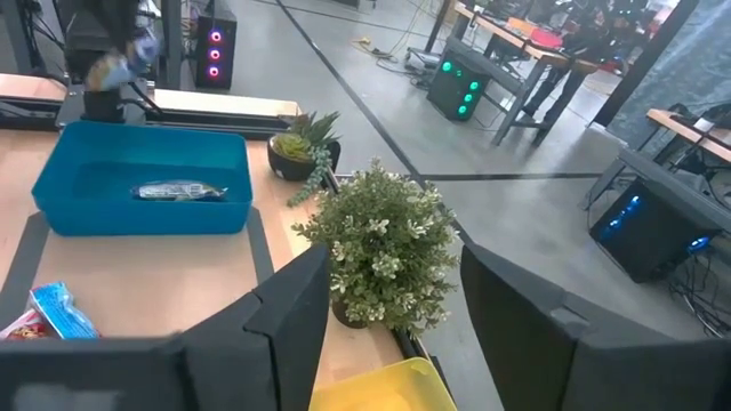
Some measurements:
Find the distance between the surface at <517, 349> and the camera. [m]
0.08
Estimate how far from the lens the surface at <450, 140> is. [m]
3.37
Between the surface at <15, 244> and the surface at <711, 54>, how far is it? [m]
5.86
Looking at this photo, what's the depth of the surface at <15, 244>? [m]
0.44
